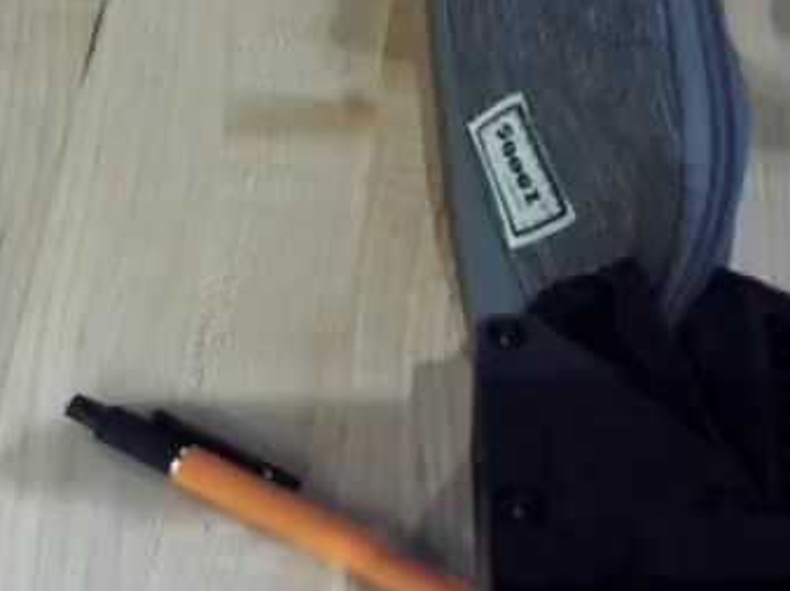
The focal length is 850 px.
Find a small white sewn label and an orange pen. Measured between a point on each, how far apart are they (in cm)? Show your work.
Small white sewn label: pixel (534, 202), depth ≈ 22.2 cm
Orange pen: pixel (211, 468), depth ≈ 22.1 cm
Gap across the image ≈ 10.9 cm
Depth gap = 22.2 − 22.1 = 0.1 cm
Distance = √(gap across the image² + depth gap²) = √(10.9² + 0.1²) = 10.9 cm
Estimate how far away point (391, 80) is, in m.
0.274
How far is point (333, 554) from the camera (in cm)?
21.9
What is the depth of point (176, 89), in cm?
26.3
